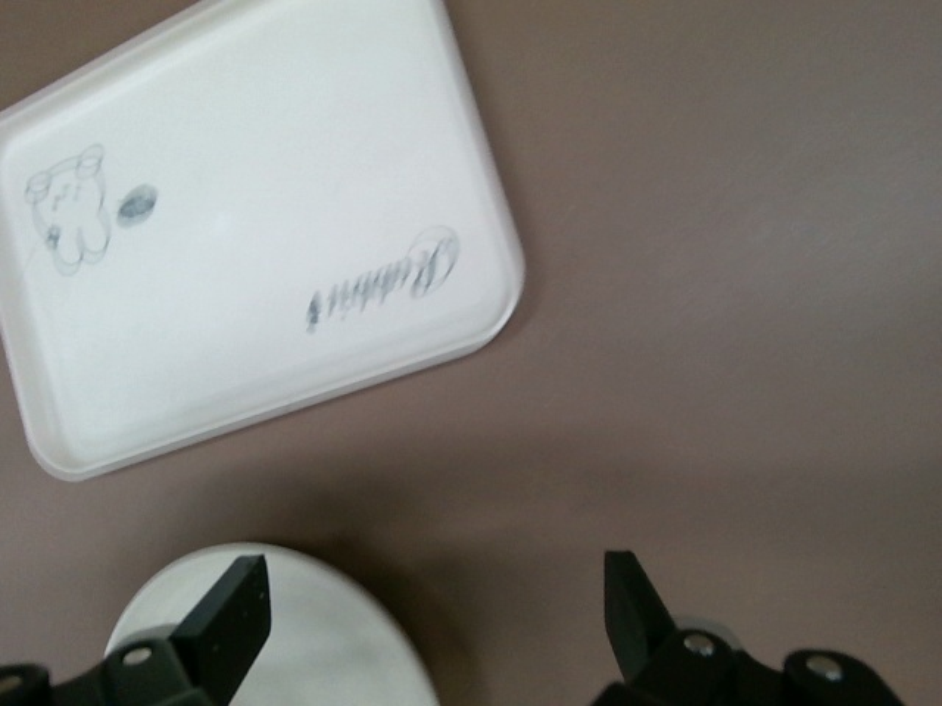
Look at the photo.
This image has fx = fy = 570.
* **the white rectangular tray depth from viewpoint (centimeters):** 30.4
